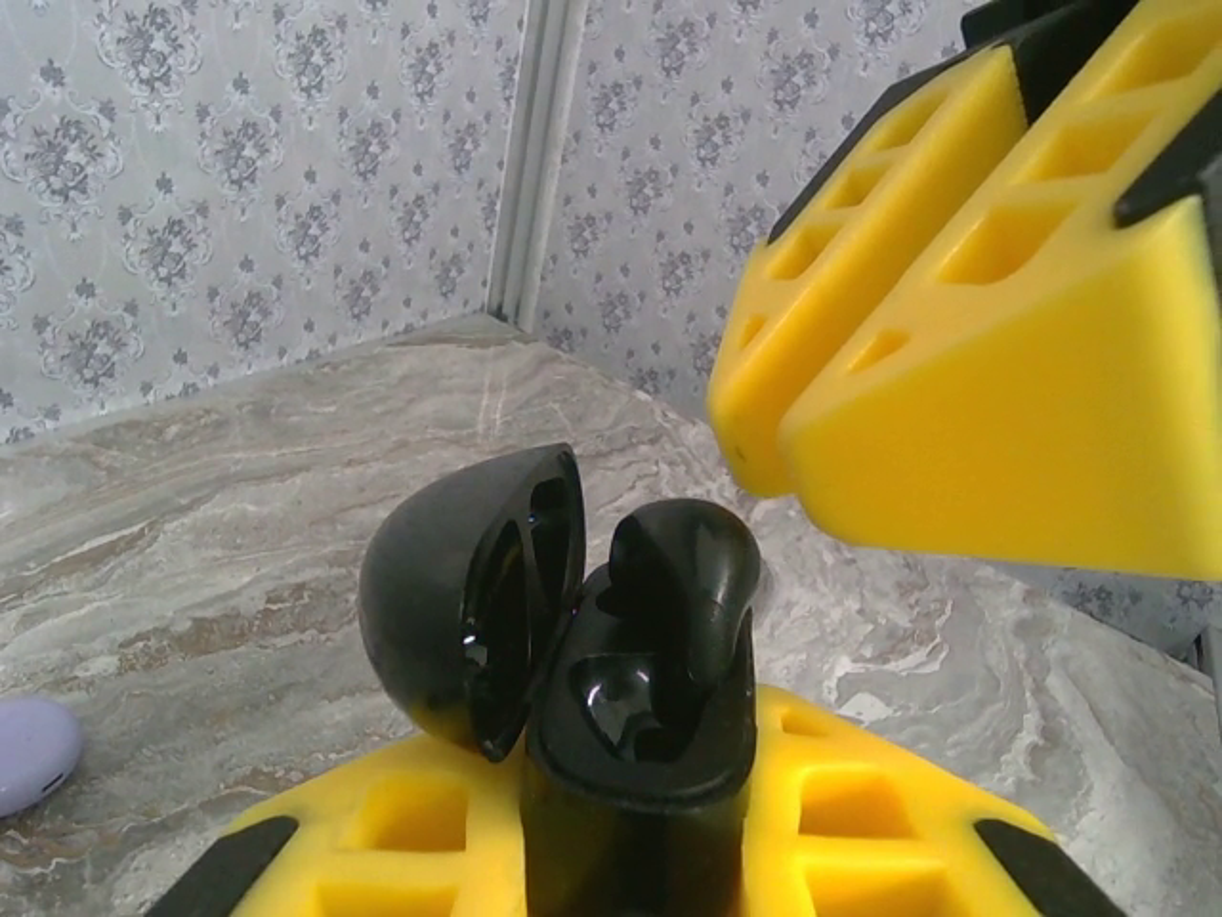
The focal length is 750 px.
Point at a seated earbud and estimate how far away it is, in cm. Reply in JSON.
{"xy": [684, 564], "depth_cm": 7.6}
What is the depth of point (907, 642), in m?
0.497
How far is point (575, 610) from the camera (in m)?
0.085
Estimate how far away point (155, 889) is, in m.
0.279
